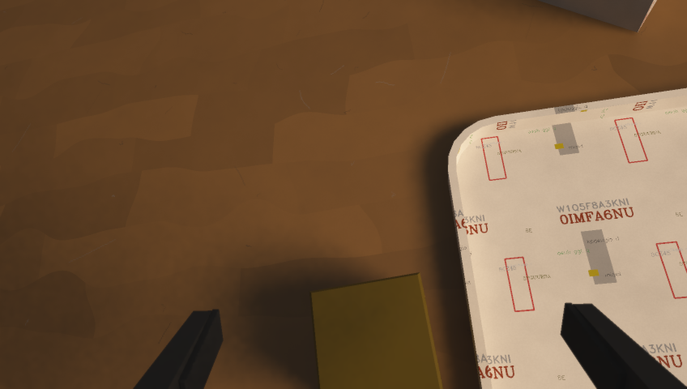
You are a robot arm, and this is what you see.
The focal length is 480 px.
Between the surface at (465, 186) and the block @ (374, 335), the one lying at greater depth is the surface at (465, 186).
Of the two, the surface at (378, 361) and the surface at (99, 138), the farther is the surface at (99, 138).
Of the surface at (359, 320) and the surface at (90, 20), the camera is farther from the surface at (90, 20).
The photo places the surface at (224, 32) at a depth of three hundred ninety-seven millimetres.
